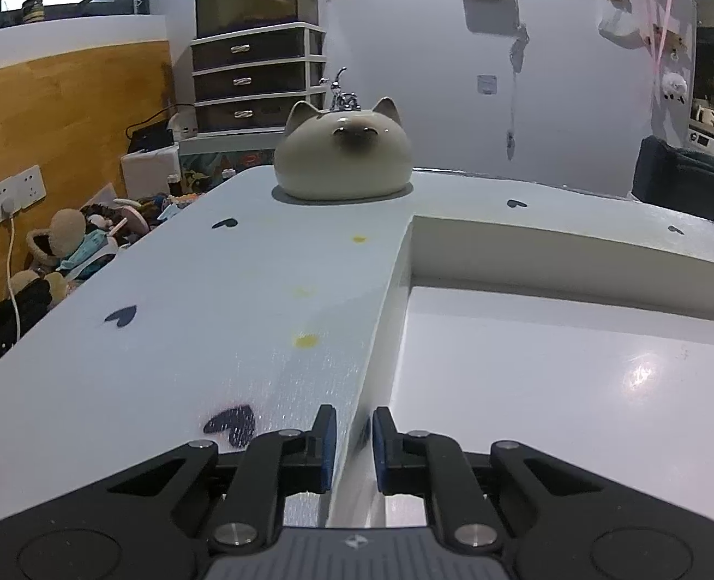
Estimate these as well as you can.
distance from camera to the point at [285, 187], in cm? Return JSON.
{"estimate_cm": 50.2}
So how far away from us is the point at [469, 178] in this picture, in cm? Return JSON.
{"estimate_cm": 58.8}
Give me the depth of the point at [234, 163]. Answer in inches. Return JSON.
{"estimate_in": 39.3}
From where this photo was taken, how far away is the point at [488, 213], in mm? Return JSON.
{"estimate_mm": 459}
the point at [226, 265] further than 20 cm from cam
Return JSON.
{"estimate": true}
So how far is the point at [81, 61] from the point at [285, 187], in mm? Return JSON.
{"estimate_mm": 873}
